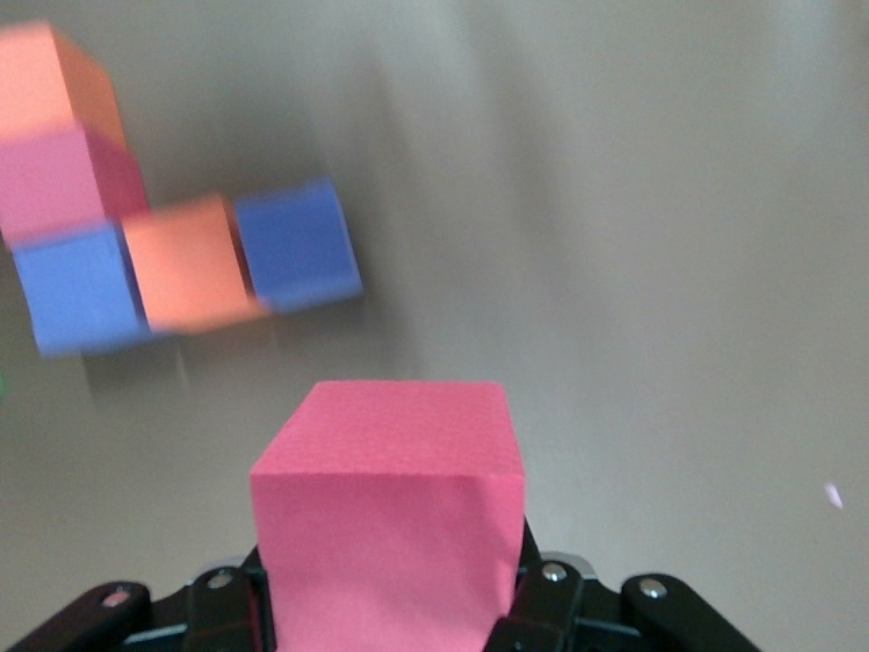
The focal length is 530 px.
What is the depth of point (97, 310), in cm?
29.6
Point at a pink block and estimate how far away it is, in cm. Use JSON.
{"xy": [387, 489], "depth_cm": 10.9}
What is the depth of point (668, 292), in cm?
37.5
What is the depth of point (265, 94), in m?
0.368
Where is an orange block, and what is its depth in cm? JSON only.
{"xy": [185, 247], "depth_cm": 29.7}
